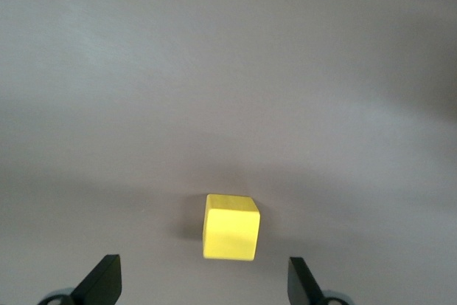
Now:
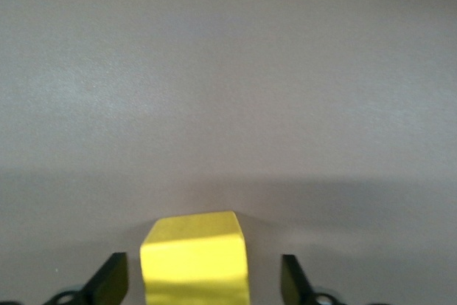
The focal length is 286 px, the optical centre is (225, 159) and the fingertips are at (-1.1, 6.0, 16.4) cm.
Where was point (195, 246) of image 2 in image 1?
[235, 215]
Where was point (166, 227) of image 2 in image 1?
[217, 200]
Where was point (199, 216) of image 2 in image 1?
[232, 198]
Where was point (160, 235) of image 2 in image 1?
[216, 204]
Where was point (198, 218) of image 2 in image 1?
[233, 198]
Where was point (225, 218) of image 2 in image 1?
[248, 201]
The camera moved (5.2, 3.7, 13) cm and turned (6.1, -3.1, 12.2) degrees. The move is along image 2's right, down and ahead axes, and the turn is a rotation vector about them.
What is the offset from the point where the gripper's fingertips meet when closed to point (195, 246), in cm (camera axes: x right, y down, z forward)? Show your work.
In image 1: (235, 215)
Lens distortion: small
Corrected for the turn = (235, 215) rotated by (-6.1, 3.1, -12.2) degrees = (266, 242)
Parallax in x = 266 - 195 = 71 px
Pixels from centre = 266 - 225 = 41 px
Depth = (focal length * move right - pixels from centre * move ahead) / parallax = (286 * 5.2 - 41 * 13) / 71 = (1487.2 - 533) / 71 = 954.2 / 71 = 13.4 cm
Right of the camera = (x - centre x) * depth / focal length = (195 - 225) * 13.4 / 286 = -1.4 cm
Down from the camera = (y - centre y) * depth / focal length = (246 - 159) * 13.4 / 286 = 4.1 cm
Offset = (right, down, depth) - fingertips = (-1.4, 4.1, 13.4) - (-1.1, 6.0, 16.4) = (-0.3, -1.9, -3.0) cm
Between the fingers? no
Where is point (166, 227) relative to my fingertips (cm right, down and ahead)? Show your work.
In image 1: (217, 200)
Lens distortion: small
Corrected for the turn = (217, 200) rotated by (-6.1, 3.1, -12.2) degrees = (245, 231)
Parallax in x = 245 - 166 = 79 px
Pixels from centre = 245 - 225 = 20 px
Depth = (focal length * move right - pixels from centre * move ahead) / parallax = (286 * 5.2 - 20 * 13) / 79 = (1487.2 - 260) / 79 = 1227.2 / 79 = 15.5 cm
Right of the camera = (x - centre x) * depth / focal length = (166 - 225) * 15.5 / 286 = -3.2 cm
Down from the camera = (y - centre y) * depth / focal length = (227 - 159) * 15.5 / 286 = 3.7 cm
Offset = (right, down, depth) - fingertips = (-3.2, 3.7, 15.5) - (-1.1, 6.0, 16.4) = (-2.1, -2.3, -0.9) cm
Between the fingers? no
